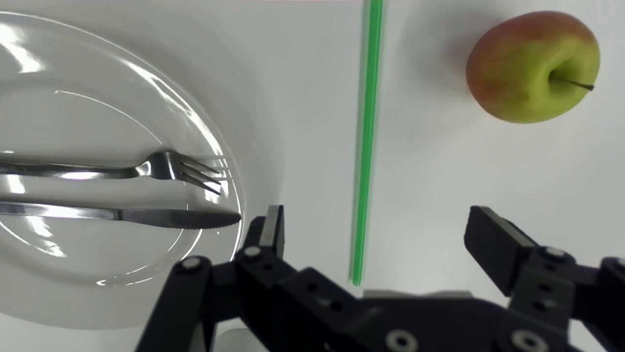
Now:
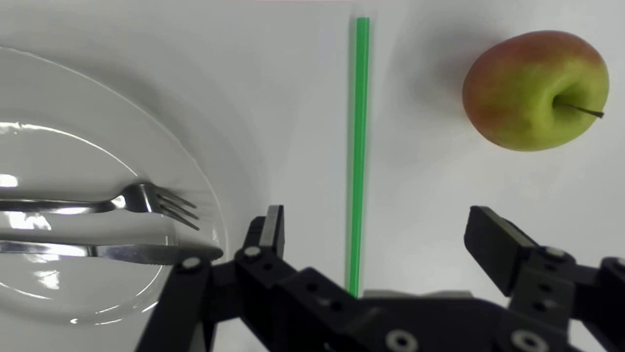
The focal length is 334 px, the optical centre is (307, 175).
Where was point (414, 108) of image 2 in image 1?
[421, 84]
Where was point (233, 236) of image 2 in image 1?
[248, 204]
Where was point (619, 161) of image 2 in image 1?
[606, 136]
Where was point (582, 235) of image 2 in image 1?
[569, 206]
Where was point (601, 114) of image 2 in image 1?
[592, 87]
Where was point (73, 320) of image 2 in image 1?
[100, 282]
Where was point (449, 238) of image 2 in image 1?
[448, 207]
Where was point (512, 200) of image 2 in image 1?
[507, 172]
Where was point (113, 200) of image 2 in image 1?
[138, 167]
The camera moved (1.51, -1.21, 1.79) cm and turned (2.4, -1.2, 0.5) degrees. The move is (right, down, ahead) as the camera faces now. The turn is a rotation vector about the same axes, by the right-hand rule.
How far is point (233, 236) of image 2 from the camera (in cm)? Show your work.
Match in image 1: (248, 204)
Lens distortion: small
With the camera's turn undone = (248, 204) rotated by (-2.4, 1.2, -0.5) degrees = (255, 219)
Shift in x = 255 − 233 = 22 px
Pixels from centre = 255 − 307 = -52 px
Depth = (focal length × move right − pixels from centre × move ahead) / shift = (334 × 1.51 − (-52) × 1.79) / 22 = (504.34 − (-93.08)) / 22 = 597.42 / 22 = 27.2 cm
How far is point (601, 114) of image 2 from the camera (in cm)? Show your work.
Match in image 1: (592, 87)
Lens distortion: small
With the camera's turn undone = (592, 87) rotated by (-2.4, 1.2, -0.5) degrees = (601, 98)
Shift in y = 98 − 114 = -16 px
Pixels from centre = 98 − 175 = -77 px
Depth = (focal length × move down − pixels from centre × move ahead) / shift = (334 × (-1.21) − (-77) × 1.79) / (-16) = (-404.14 − (-137.83)) / (-16) = -266.31 / (-16) = 16.6 cm
